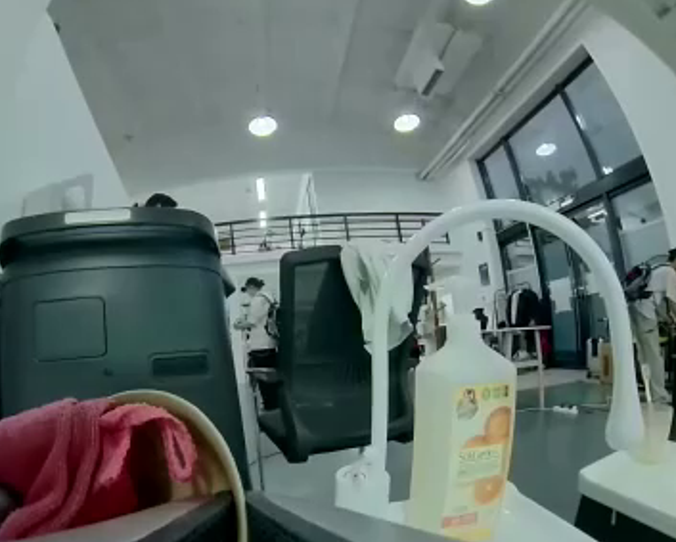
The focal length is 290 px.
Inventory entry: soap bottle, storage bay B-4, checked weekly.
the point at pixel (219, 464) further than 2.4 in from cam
yes

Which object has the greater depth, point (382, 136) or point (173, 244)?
point (382, 136)

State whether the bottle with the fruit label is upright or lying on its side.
Upright

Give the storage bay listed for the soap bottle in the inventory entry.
Bay B-4

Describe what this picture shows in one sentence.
A bright indoor space with a large dark bin, a black office chair, a pinkish-red cloth in a round container, a bottle with an orange-fruit label and a curved white tube in front, and people in the background.

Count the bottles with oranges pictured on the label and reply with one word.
One

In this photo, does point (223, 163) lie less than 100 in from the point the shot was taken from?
no

